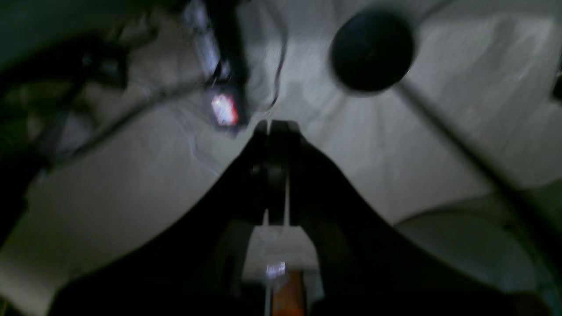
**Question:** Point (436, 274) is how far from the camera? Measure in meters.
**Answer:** The depth is 0.048 meters.

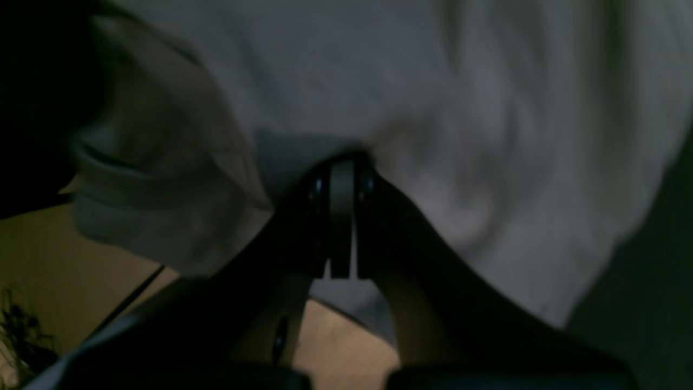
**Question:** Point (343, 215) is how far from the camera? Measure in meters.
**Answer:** The depth is 0.093 meters.

